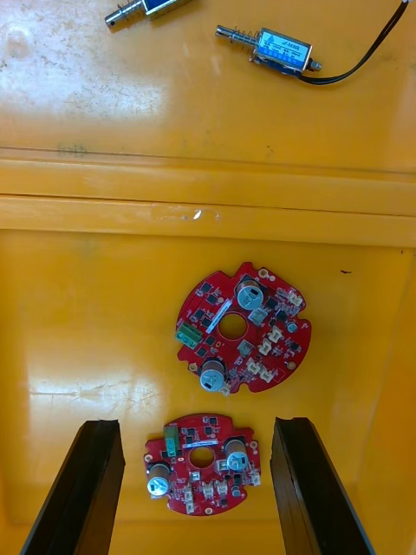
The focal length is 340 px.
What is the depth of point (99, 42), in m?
0.188
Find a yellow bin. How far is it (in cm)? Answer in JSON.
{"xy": [113, 184], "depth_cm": 15.0}
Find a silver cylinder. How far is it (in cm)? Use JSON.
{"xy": [236, 453], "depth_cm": 25.3}
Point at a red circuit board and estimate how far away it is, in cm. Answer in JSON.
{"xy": [225, 488], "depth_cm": 27.2}
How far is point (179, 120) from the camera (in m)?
0.202
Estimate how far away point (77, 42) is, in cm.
18.8
